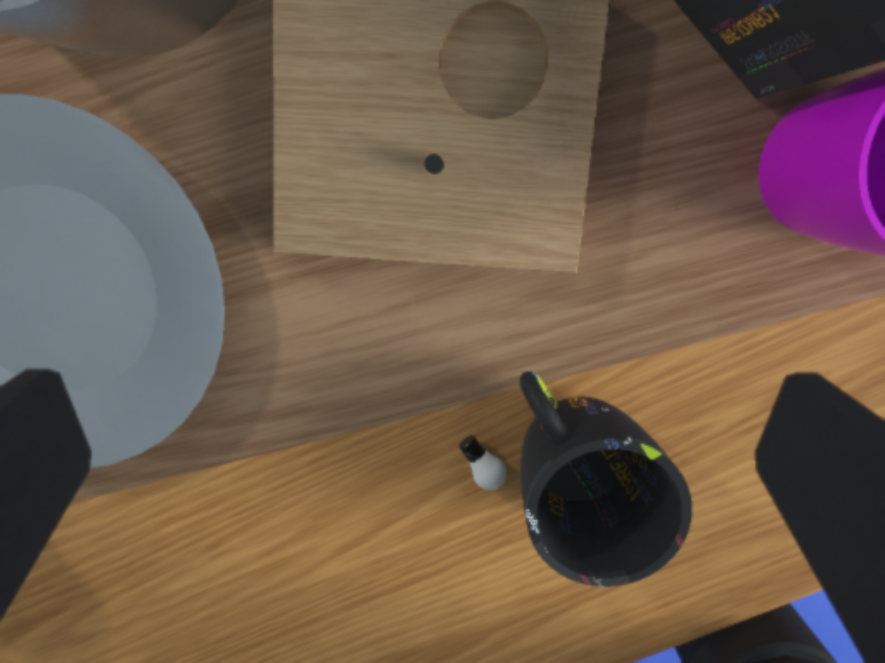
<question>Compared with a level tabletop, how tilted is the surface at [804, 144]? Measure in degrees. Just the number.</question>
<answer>87</answer>
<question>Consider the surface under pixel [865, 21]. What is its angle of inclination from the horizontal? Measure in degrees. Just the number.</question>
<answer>90</answer>
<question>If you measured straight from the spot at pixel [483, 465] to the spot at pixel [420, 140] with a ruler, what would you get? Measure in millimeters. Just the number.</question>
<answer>185</answer>
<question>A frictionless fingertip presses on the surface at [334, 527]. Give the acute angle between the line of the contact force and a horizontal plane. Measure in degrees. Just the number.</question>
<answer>90</answer>
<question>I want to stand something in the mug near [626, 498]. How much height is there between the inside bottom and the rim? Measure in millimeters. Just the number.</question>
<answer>67</answer>
